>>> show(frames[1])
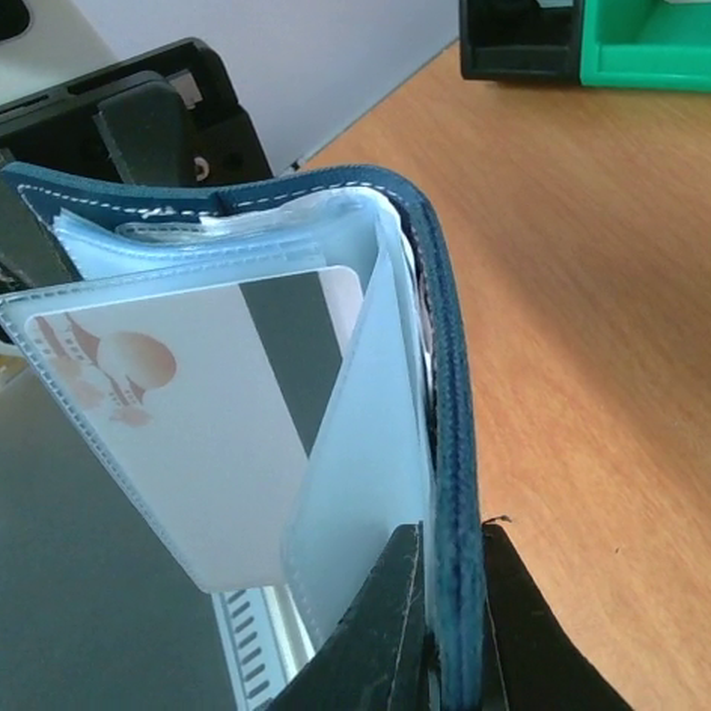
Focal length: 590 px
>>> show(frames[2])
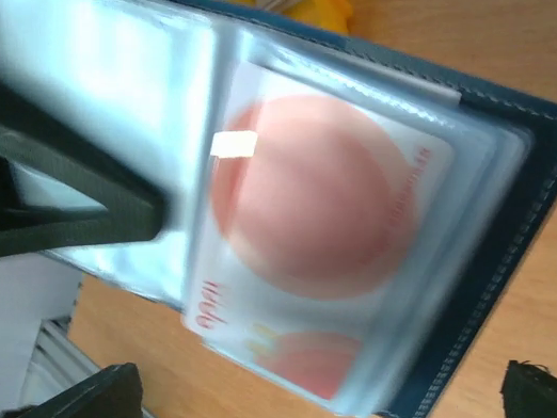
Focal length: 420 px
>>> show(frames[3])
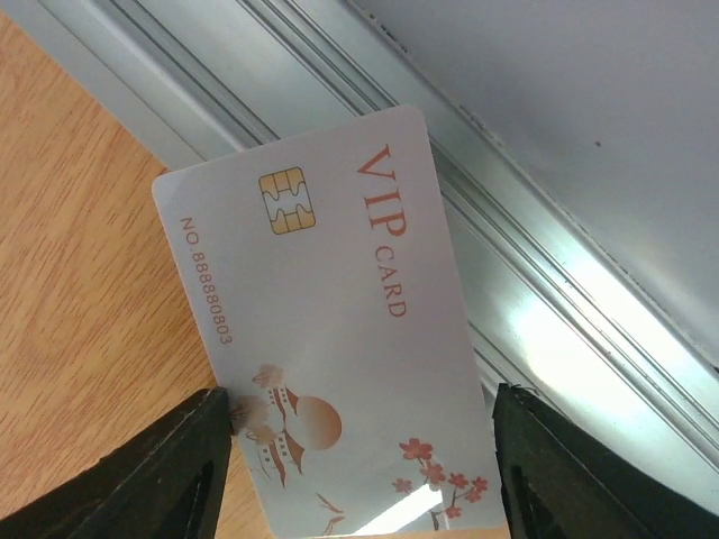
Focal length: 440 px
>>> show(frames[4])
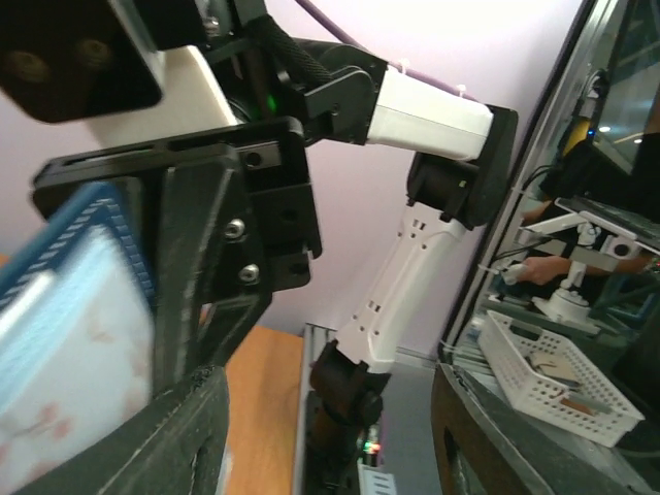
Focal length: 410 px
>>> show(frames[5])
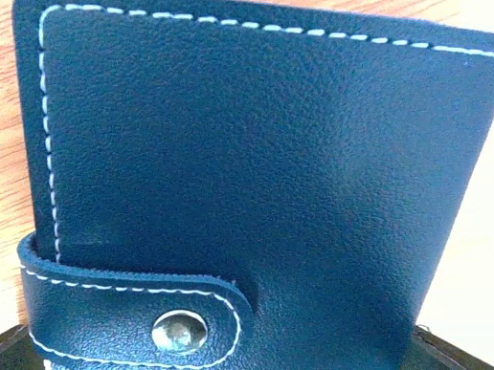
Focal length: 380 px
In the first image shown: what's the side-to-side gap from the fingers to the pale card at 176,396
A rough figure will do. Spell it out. Left by six centimetres
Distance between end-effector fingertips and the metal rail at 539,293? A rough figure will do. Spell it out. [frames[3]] Six centimetres
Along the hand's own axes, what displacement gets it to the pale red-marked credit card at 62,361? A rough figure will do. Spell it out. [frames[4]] Left by five centimetres / up by two centimetres / back by two centimetres
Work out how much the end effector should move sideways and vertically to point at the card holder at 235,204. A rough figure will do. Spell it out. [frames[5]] Right by zero centimetres / up by five centimetres
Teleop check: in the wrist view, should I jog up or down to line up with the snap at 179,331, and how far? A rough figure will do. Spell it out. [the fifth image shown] Up by two centimetres
